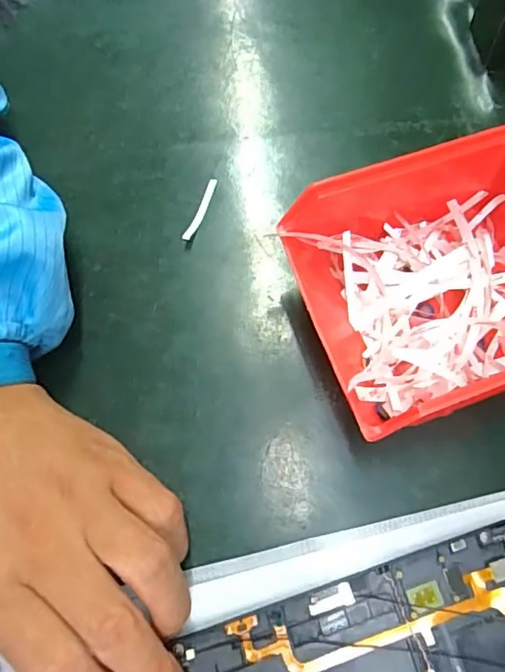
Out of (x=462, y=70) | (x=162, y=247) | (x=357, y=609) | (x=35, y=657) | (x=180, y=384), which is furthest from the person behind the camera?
(x=462, y=70)

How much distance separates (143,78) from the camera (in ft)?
1.226

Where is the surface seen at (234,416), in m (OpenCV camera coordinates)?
(-0.008, 0.041, 0.282)

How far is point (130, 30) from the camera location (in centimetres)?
39.2

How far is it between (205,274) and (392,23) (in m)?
0.244

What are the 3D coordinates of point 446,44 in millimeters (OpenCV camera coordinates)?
(140, -211, 372)

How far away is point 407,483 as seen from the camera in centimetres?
26.2

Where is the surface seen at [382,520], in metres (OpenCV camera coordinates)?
(0.062, 0.087, 0.254)

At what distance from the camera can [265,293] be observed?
12.01 inches

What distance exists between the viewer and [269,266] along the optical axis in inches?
12.22

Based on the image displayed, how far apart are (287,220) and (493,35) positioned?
220 mm

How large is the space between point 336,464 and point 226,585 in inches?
2.93

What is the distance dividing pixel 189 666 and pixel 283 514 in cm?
7.2

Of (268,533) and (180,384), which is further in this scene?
(180,384)

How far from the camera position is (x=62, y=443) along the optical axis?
0.239m

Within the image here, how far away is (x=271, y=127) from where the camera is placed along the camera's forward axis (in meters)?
0.351

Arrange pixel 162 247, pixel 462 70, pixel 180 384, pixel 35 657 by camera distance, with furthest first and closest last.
pixel 462 70
pixel 162 247
pixel 180 384
pixel 35 657

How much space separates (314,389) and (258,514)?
2.66 inches

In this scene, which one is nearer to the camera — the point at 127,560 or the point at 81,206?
the point at 127,560

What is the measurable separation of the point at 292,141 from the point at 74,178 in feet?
0.453

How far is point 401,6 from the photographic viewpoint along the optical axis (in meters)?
0.389

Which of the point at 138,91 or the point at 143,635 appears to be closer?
the point at 143,635

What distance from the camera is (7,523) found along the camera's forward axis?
8.43 inches
